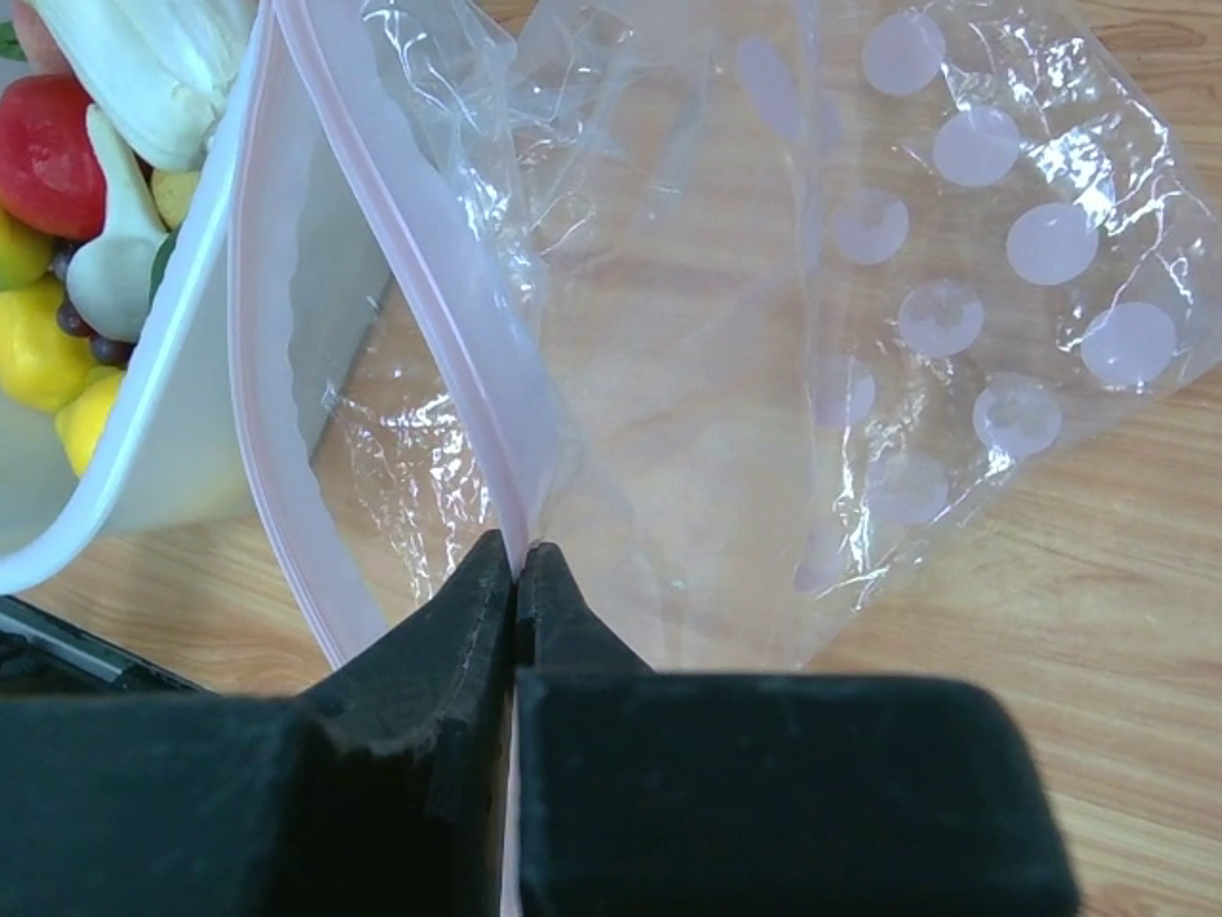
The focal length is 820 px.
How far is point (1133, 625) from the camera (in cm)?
28.8
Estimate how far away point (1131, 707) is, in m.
0.287
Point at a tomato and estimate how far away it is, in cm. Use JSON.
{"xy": [41, 167], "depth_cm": 38.0}
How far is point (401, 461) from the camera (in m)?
0.404
